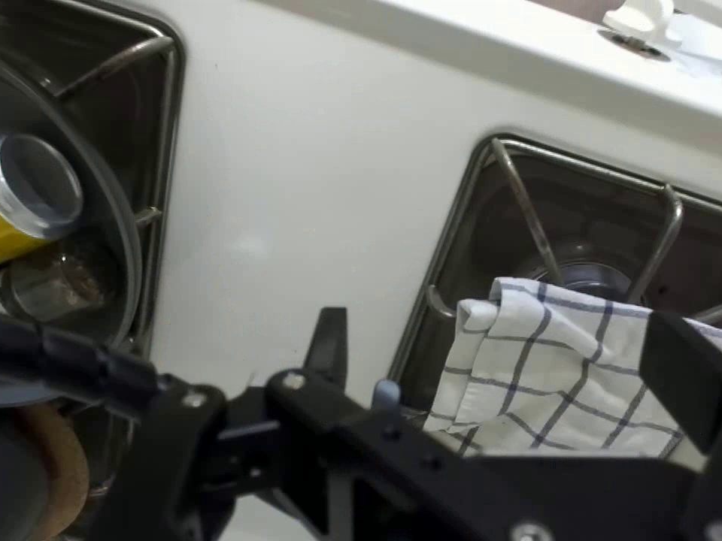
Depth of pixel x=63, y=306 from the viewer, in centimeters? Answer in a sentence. Pixel x=63, y=306 appears at a camera distance of 34.1 centimeters.
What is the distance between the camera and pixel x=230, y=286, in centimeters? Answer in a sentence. Looking through the camera, pixel x=230, y=286 is about 37.7 centimeters away.
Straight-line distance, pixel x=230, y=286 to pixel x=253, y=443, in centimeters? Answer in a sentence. A string stretched from pixel x=230, y=286 to pixel x=253, y=443 would measure 27.3 centimeters.
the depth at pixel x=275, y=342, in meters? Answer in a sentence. Along the camera's viewing axis, pixel x=275, y=342 is 0.393 meters out.
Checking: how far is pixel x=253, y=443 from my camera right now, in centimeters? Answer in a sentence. From the lens, pixel x=253, y=443 is about 11.3 centimeters away.
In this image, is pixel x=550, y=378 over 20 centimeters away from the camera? Yep.
